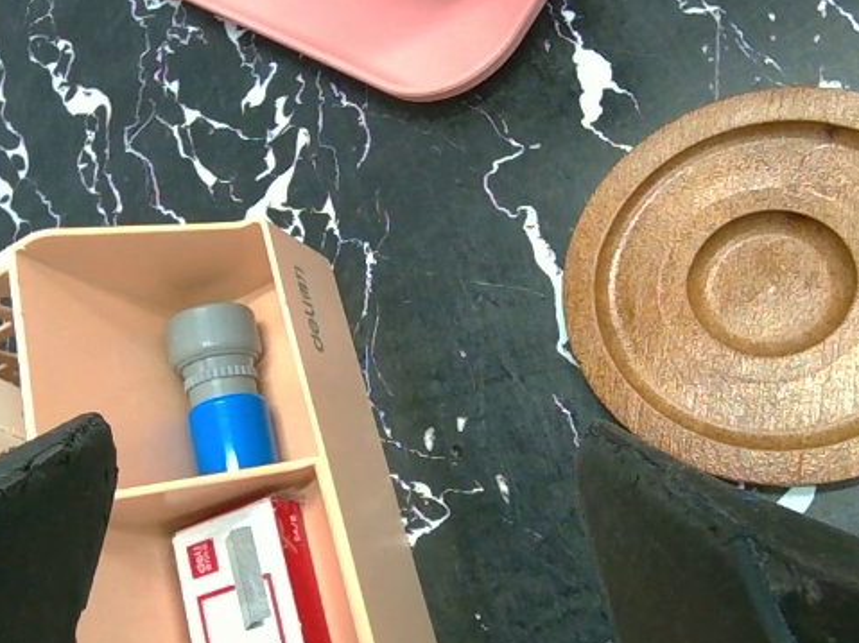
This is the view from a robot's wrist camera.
Prompt: If only the left half of the picture were kept, would the ringed coaster at (798,257) be cropped out?
A) yes B) no
Response: A) yes

Prompt: Which direction of camera yaw, left or right, would bring the blue tube closer to the middle of the image?
A) right B) left
Response: B) left

